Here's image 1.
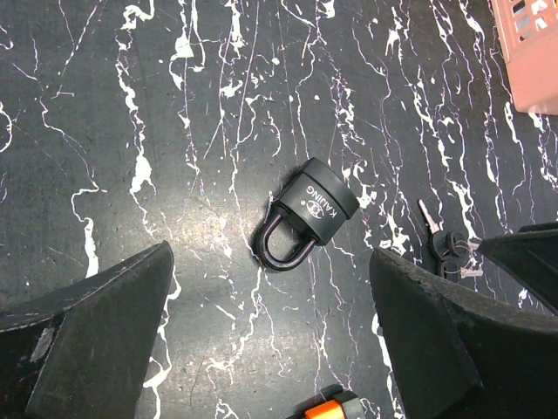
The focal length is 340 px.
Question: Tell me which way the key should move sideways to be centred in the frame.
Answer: left

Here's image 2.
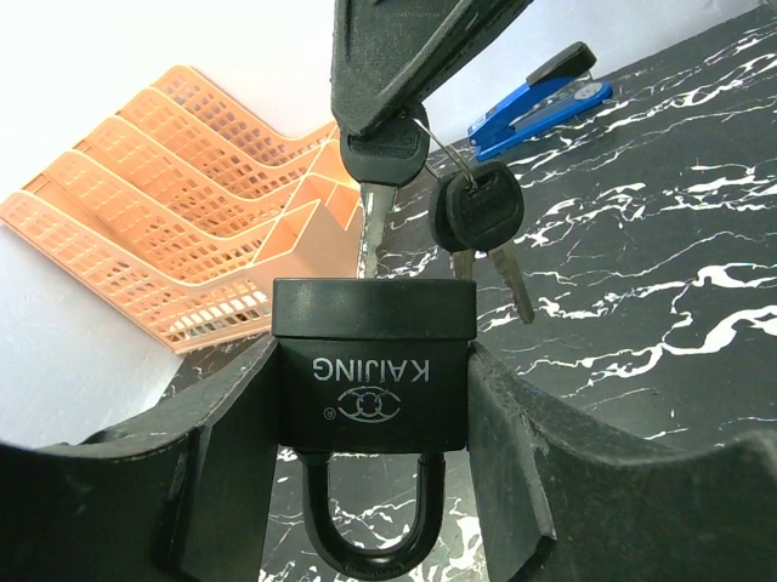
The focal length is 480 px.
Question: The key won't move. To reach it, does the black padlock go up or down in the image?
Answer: up

